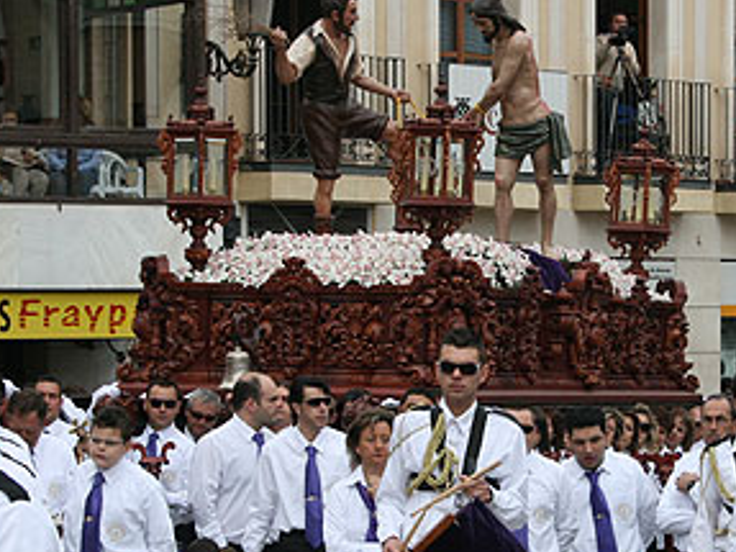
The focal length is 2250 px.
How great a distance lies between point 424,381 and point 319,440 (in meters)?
3.87

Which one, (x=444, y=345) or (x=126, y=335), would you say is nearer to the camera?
(x=444, y=345)

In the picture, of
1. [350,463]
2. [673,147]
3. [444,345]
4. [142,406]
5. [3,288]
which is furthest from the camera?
[673,147]

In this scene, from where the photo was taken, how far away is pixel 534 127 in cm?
1981

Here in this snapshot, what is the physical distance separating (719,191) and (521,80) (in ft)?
37.5

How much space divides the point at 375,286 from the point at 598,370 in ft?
7.13

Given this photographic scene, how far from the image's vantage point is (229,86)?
2693cm

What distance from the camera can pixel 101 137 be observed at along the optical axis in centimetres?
2547

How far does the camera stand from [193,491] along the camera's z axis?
13.3 metres

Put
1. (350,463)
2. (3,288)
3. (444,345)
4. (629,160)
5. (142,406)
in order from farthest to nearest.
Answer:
(3,288) → (629,160) → (142,406) → (350,463) → (444,345)

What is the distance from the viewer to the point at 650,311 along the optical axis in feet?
63.4

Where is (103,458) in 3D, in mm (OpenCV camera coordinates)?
(-1337, 924, 11491)

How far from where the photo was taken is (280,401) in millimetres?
13999

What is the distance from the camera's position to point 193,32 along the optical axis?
25970 millimetres

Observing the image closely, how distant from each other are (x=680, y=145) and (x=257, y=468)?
18.0 m

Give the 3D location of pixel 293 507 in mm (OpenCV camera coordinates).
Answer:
(-419, 1299, 12685)

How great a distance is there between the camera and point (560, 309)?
18471 mm

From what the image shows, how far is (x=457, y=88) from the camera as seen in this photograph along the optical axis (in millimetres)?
27943

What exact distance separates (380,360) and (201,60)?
9431mm

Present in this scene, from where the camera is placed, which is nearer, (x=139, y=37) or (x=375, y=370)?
(x=375, y=370)

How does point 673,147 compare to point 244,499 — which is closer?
point 244,499

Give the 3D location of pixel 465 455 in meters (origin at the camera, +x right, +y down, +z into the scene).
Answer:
(0.41, 0.76, 9.48)

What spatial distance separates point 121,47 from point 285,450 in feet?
45.5
